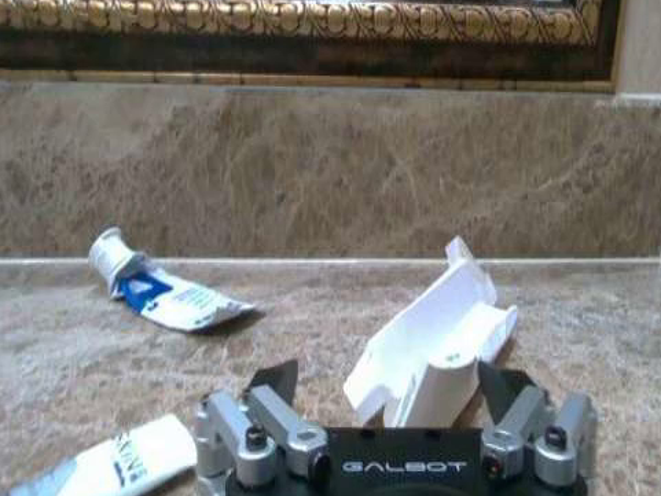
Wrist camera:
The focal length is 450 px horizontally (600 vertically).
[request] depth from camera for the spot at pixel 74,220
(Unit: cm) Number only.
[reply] 42.5
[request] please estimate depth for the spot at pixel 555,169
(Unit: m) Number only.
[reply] 0.404
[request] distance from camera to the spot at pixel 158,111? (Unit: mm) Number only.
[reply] 402
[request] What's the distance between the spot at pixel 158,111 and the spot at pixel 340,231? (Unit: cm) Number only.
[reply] 17.9
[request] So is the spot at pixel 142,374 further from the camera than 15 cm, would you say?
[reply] Yep
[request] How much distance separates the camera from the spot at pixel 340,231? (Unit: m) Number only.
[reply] 0.421
